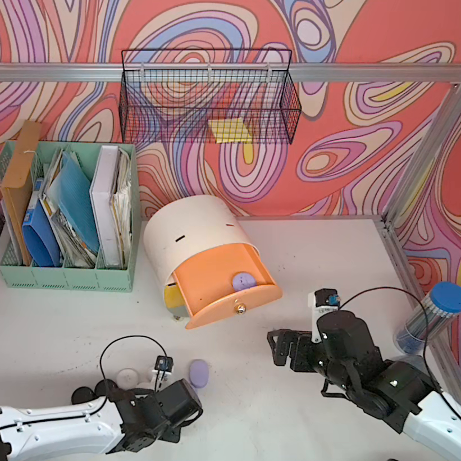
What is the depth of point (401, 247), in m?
1.217
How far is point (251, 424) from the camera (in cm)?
85.9
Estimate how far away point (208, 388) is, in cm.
90.4
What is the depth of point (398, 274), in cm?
112.2
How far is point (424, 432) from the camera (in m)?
0.512
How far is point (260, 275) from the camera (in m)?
0.877
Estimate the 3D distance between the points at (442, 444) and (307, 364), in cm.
23.6
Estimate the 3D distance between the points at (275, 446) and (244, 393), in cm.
12.1
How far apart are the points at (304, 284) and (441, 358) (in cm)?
35.1
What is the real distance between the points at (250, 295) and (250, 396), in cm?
26.5
